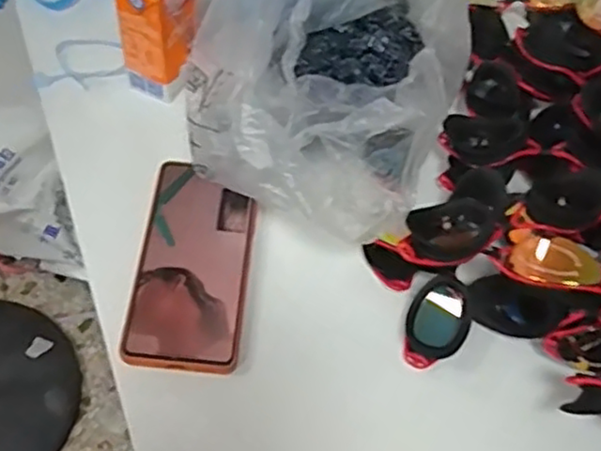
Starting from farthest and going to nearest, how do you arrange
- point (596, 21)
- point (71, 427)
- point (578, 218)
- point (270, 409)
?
point (71, 427) → point (596, 21) → point (578, 218) → point (270, 409)

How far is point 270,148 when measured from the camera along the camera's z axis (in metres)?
0.42

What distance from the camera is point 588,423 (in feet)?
1.44

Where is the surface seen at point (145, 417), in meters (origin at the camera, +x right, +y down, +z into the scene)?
(-0.097, 0.120, 0.409)

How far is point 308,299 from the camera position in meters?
0.47

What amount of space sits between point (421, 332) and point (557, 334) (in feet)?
0.29

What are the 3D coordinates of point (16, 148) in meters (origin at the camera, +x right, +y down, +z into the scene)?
(-0.475, -0.128, 1.090)

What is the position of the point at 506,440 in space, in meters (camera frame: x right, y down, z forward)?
(0.131, 0.137, 0.426)

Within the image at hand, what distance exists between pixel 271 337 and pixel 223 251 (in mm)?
74

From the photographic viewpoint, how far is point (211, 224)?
486 millimetres

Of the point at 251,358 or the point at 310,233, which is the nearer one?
the point at 251,358

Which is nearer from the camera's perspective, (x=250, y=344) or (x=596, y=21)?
(x=250, y=344)

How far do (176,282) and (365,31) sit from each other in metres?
0.28

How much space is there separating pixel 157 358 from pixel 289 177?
0.15 meters

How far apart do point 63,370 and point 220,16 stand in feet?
3.00

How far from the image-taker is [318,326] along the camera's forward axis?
0.46m

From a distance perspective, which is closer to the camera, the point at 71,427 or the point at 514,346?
the point at 514,346

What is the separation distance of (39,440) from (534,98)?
3.232 feet

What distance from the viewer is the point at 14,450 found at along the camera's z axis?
1.11m

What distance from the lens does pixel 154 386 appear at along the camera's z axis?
42.1 centimetres

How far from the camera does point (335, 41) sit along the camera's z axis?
0.58m

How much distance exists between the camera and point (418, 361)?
45.0cm

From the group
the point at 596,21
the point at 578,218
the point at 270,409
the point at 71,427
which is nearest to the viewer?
the point at 270,409
